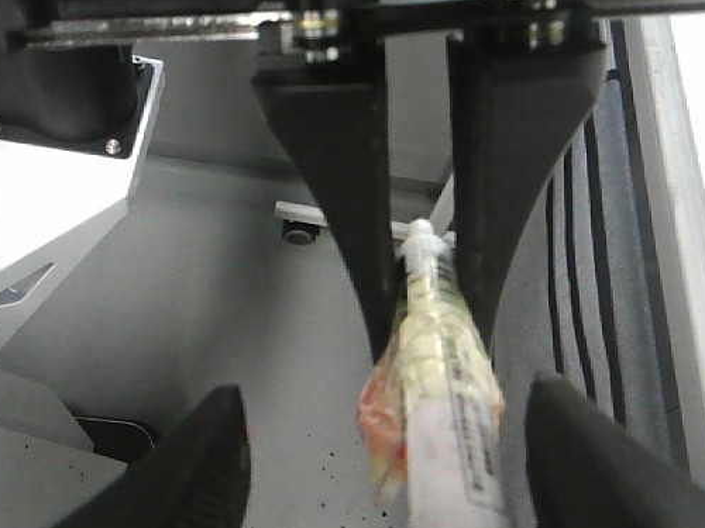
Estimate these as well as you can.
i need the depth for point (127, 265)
120.8 cm.
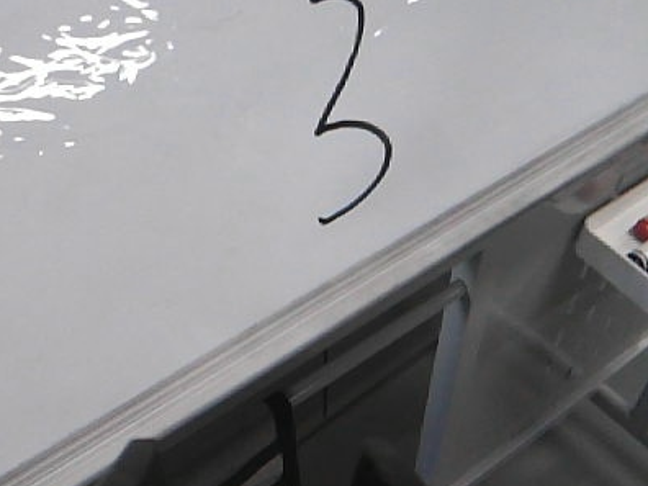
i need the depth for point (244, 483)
44.1 cm.
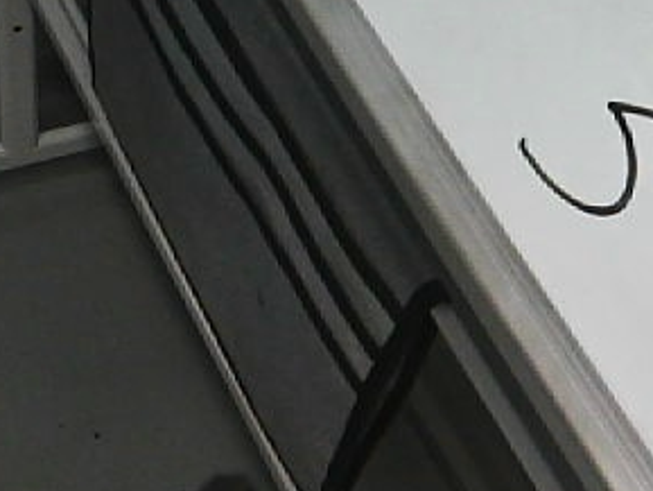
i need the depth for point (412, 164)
40.9 cm.
